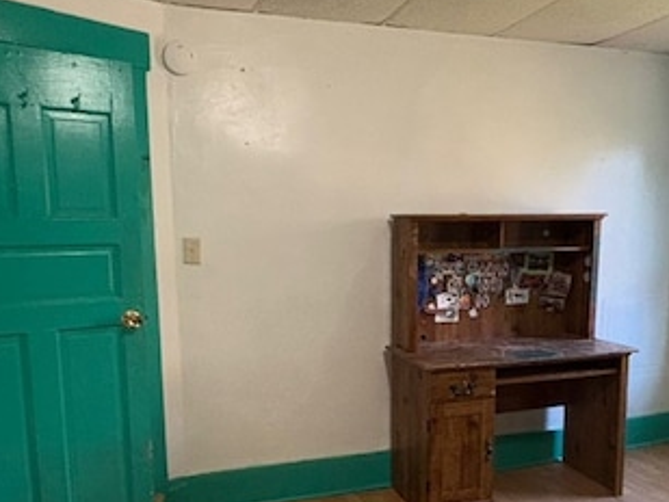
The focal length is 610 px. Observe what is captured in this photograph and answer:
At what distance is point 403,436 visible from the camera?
293cm

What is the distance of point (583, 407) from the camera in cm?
318

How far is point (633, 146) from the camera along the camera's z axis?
351 cm

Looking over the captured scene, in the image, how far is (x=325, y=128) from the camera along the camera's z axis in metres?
2.98

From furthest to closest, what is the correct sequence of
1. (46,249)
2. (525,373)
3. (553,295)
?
(553,295) → (525,373) → (46,249)

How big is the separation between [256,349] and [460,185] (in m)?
1.33

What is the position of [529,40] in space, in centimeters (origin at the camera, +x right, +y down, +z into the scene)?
(102, -108, 326)

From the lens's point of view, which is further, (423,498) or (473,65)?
(473,65)

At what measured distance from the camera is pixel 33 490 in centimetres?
234

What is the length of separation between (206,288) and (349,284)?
0.69m

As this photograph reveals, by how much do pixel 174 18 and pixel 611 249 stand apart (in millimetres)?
2587

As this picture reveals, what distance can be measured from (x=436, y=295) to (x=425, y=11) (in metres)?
1.32

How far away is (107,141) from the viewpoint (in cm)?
249

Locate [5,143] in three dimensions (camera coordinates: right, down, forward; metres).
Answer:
(-1.15, -0.36, 2.27)

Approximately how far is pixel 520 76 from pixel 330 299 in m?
1.54

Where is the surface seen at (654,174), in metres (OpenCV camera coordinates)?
(1.89, -0.44, 3.57)

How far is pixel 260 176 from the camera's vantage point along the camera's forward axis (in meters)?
2.89

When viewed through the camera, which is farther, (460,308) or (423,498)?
(460,308)

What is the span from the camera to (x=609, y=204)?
11.4 ft

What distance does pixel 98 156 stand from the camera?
8.09ft

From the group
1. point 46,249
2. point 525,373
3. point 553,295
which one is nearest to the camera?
point 46,249

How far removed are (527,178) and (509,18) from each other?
82cm
